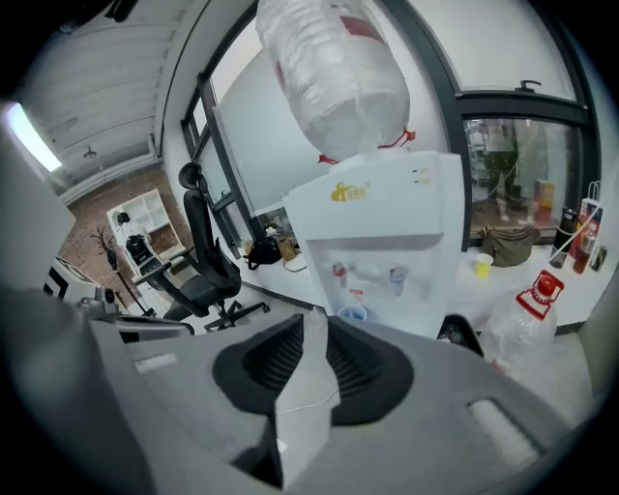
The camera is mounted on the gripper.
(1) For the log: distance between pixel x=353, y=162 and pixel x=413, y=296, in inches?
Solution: Straight line: 11 inches.
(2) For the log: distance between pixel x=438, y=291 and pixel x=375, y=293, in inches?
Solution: Straight line: 5 inches.
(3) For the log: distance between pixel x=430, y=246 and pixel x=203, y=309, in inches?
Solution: Straight line: 42 inches.
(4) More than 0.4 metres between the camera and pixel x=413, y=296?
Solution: Nope
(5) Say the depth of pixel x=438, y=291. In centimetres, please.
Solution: Approximately 20 centimetres.
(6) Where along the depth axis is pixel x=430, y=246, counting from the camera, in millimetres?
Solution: Roughly 187 millimetres.
